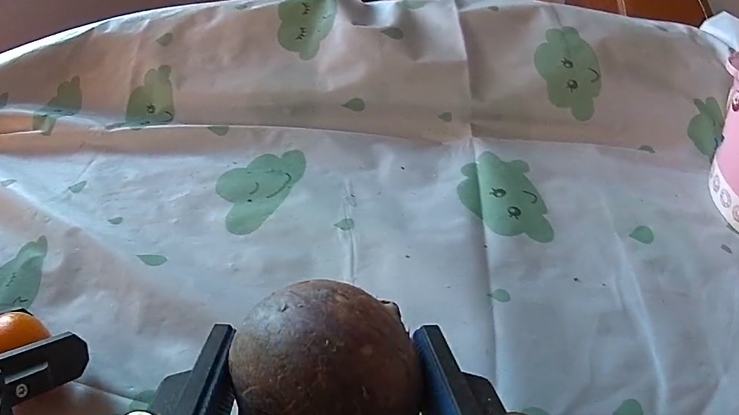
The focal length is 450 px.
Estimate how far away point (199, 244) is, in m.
0.206
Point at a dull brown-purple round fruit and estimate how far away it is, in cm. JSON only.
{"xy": [324, 374], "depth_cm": 8.6}
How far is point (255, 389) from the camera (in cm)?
8.9
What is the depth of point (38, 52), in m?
0.335
